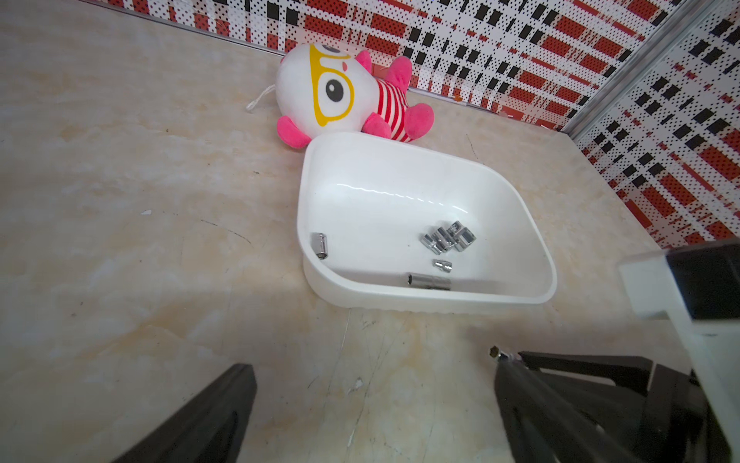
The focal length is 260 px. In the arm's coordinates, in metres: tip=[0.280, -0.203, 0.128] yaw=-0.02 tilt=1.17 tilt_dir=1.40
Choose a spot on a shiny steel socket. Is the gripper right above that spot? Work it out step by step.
Shiny steel socket: pixel (422, 280)
Going straight down, the gripper lands at: (318, 413)
Gap right in the image ~ 0.090 m
Gap up in the image ~ 0.107 m
Image right, in the arm's axes = (cos(yaw), sin(yaw)) = (cos(-0.02), sin(-0.02)) = (1.000, -0.020)
Image up, in the arm's axes = (-sin(yaw), cos(yaw)) = (0.020, 1.000)
Move = gap right * image right + gap up * image up = 0.090 * (1.000, -0.020) + 0.107 * (0.020, 1.000) = (0.092, 0.105) m
Goal = tip + move = (0.280, -0.203) + (0.092, 0.105) = (0.372, -0.098) m
Length of the move = sqrt(0.092**2 + 0.105**2) = 0.140 m
Lined up (within 0.02 m)? 0.140 >= 0.02, so no
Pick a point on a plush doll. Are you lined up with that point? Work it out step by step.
Plush doll: pixel (332, 97)
Going straight down, the gripper lands at: (318, 413)
Gap right in the image ~ -0.030 m, after correcting for the viewing angle (in raw pixels, the point is right of the landing spot)
Gap up in the image ~ 0.264 m
Image right, in the arm's axes = (cos(yaw), sin(yaw)) = (cos(-0.02), sin(-0.02)) = (1.000, -0.020)
Image up, in the arm's axes = (-sin(yaw), cos(yaw)) = (0.020, 1.000)
Move = gap right * image right + gap up * image up = -0.030 * (1.000, -0.020) + 0.264 * (0.020, 1.000) = (-0.025, 0.265) m
Goal = tip + move = (0.280, -0.203) + (-0.025, 0.265) = (0.255, 0.062) m
Length of the move = sqrt((-0.025)**2 + 0.265**2) = 0.266 m
Lined up (within 0.02 m)? 0.266 >= 0.02, so no
